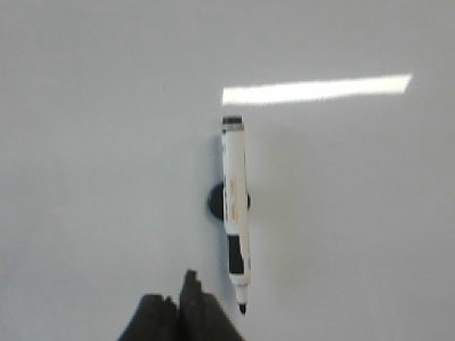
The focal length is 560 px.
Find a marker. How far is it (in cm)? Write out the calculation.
Location: (232, 134)
Edges: (232, 116), (239, 309)
Size in pixels = √((239 - 232)² + (309 - 116)²) = 193 px
Real size ≈ 13.1 cm
Depth = focal length · real size / size in pixels = 560 · 13.1 / 193 = 38.0 cm
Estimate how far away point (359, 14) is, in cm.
37.9
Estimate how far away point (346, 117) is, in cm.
38.8
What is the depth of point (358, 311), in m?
0.406
